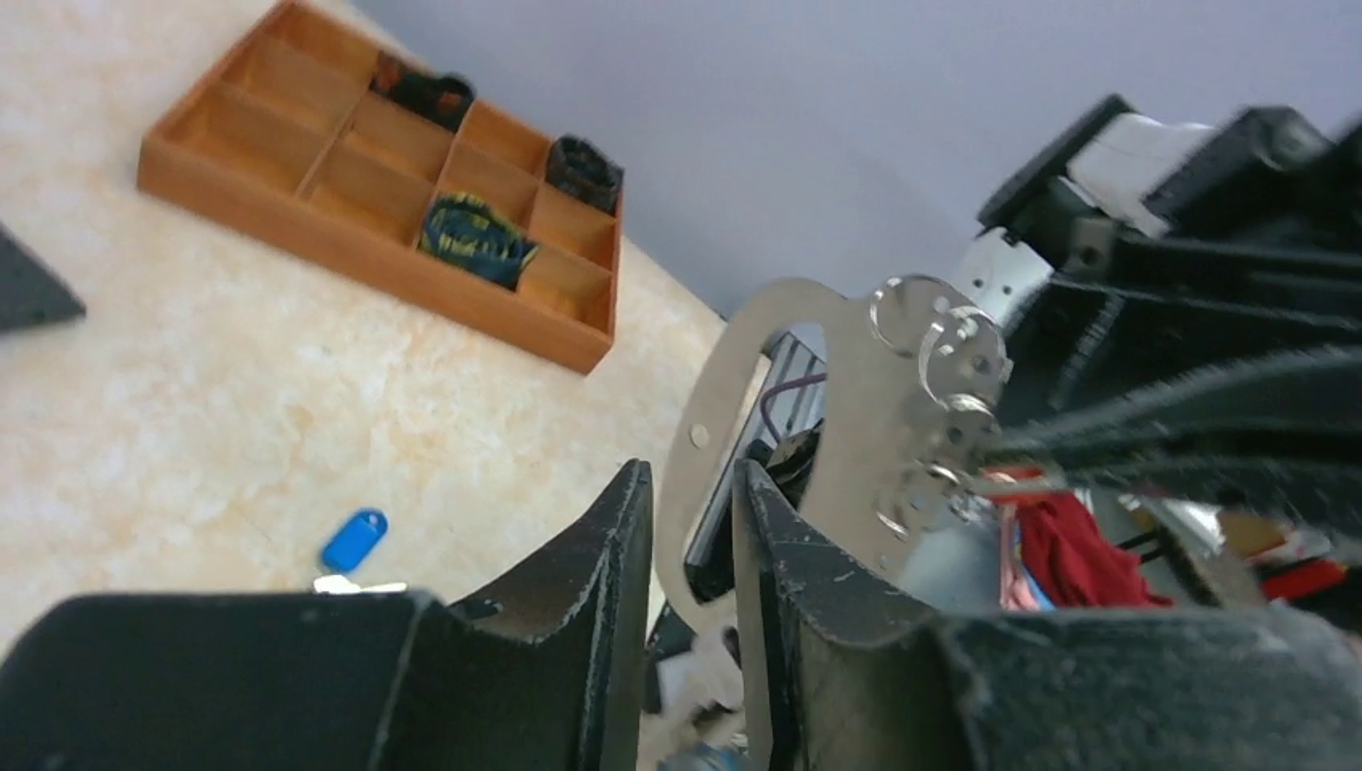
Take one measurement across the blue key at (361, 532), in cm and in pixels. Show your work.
True span ≈ 4.5 cm
Endpoints: (329, 570), (380, 512)
Span in pixels = √((380 - 329)² + (570 - 512)²) = 77 px
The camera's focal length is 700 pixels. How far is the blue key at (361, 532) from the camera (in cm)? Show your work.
Depth = focal length · true span / span in pixels = 700 · 4.5 / 77 = 40.9 cm
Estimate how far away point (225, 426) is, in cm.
41.1
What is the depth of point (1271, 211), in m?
0.27
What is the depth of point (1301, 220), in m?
0.25
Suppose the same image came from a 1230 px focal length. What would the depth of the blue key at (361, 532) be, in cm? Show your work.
Depth = focal length · true span / span in pixels = 1230 · 4.5 / 77 = 71.9 cm
